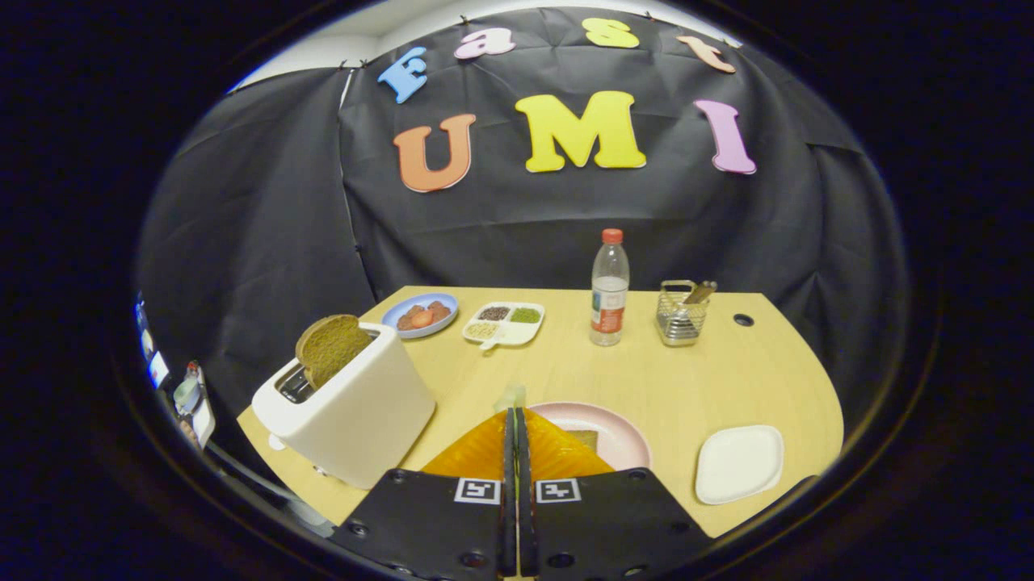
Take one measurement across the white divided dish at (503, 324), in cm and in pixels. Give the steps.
True size ≈ 17.1 cm
Edge pixels: (465, 328), (543, 321)
Size in pixels = √((543 - 465)² + (328 - 321)²) = 78 px
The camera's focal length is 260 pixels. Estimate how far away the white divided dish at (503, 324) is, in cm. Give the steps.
Depth = focal length · true size / size in pixels = 260 · 17.1 / 78 = 57.0 cm
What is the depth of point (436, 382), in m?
0.413
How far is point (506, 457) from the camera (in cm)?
8.6
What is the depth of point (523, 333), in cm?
51.7
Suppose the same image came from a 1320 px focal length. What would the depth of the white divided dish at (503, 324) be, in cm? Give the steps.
Depth = focal length · true size / size in pixels = 1320 · 17.1 / 78 = 289.4 cm
